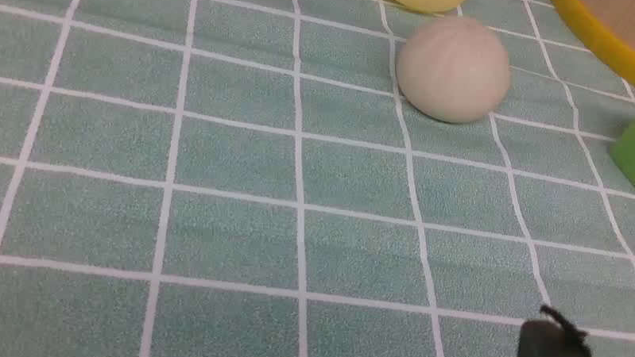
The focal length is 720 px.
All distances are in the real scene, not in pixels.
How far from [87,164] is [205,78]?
68 mm

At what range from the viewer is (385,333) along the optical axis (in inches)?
9.19

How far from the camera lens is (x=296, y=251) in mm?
245

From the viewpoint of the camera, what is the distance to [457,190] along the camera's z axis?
0.293 m

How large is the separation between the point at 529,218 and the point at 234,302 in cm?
13.6

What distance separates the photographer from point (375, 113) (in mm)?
312

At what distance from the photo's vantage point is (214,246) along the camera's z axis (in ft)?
0.778

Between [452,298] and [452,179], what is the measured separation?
6.2 centimetres

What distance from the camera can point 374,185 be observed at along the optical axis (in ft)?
0.919

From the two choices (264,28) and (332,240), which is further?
(264,28)

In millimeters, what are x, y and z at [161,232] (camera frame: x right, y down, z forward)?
(-51, 18, 235)

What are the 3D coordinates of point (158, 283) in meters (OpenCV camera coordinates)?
(-0.049, 0.032, 0.221)

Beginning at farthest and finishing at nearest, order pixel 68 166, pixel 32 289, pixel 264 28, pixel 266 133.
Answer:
1. pixel 264 28
2. pixel 266 133
3. pixel 68 166
4. pixel 32 289

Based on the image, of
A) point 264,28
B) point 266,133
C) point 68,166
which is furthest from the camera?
point 264,28

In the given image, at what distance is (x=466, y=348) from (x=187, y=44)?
168 millimetres

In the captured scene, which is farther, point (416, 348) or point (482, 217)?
point (482, 217)

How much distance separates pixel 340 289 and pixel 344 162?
0.062 meters

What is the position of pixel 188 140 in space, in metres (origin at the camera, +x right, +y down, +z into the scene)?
(-0.048, -0.014, 0.267)

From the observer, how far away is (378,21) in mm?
363

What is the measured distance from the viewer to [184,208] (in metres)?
0.245

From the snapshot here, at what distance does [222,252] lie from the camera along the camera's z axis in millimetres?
236

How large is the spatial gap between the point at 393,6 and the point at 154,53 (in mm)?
140

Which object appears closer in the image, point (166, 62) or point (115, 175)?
point (115, 175)
